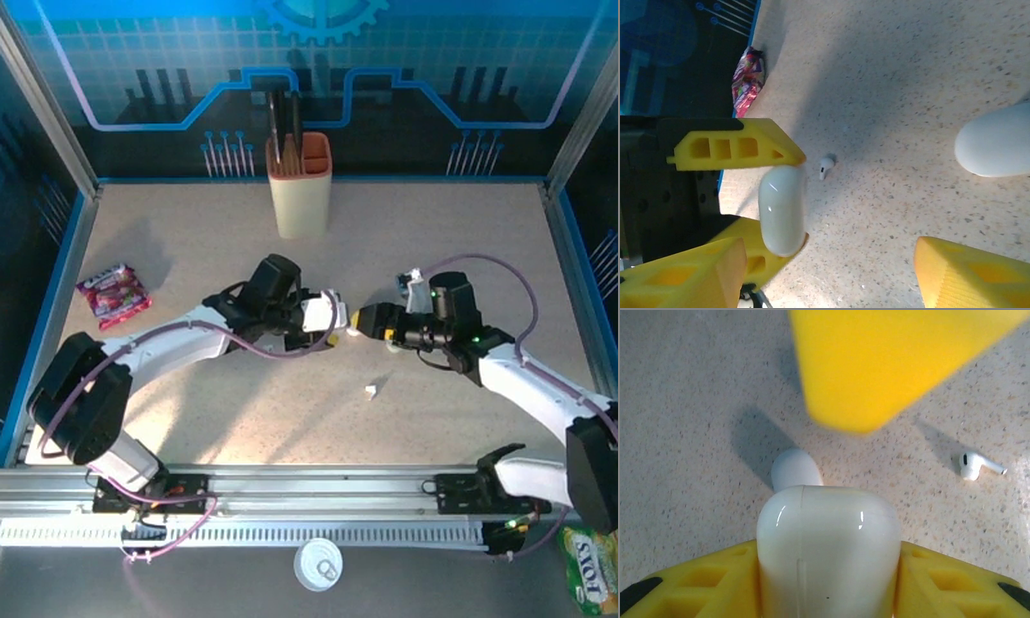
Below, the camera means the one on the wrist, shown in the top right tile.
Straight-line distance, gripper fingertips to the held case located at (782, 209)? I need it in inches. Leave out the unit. 1.2
